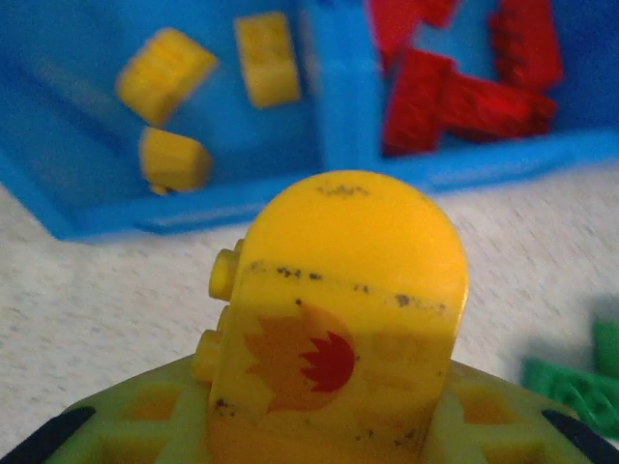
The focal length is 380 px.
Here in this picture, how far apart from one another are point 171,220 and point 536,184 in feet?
0.741

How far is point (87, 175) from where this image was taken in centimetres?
20.4

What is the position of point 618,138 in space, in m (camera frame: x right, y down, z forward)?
(0.154, -0.046, 0.185)

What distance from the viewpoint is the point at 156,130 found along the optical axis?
0.220 metres

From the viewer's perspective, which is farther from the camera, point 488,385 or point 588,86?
point 588,86

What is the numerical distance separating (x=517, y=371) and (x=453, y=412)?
7.92 inches

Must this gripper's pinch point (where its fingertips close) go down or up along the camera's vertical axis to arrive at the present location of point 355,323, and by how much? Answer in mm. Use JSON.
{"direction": "up", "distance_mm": 20}

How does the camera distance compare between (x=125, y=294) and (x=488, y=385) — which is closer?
(x=488, y=385)

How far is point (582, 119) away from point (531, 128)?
25 mm

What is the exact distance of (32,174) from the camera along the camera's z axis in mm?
165

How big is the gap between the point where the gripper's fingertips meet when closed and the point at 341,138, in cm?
10.1

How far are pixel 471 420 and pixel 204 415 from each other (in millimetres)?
44

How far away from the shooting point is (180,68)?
0.786 feet

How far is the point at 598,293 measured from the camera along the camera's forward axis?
23.1 centimetres

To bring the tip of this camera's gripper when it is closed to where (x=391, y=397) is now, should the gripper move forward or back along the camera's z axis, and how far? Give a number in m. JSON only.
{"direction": "back", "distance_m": 0.035}

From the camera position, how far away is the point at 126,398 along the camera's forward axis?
0.216 feet

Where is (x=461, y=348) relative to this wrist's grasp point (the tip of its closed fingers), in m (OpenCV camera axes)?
(0.092, 0.037, 0.135)

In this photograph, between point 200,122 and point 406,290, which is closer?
point 406,290

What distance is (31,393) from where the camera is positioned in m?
0.233

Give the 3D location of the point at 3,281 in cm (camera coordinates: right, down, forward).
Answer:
(-20.1, 3.3, 24.4)

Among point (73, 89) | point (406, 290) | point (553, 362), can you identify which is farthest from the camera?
point (553, 362)

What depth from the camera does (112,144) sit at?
235mm

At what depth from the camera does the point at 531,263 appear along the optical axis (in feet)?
0.771

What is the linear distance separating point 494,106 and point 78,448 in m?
0.249

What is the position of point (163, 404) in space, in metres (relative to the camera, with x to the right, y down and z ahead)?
(-0.025, 0.030, 0.065)

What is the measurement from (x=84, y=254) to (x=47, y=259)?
0.025m

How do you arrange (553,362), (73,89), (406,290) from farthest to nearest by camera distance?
(553,362), (73,89), (406,290)
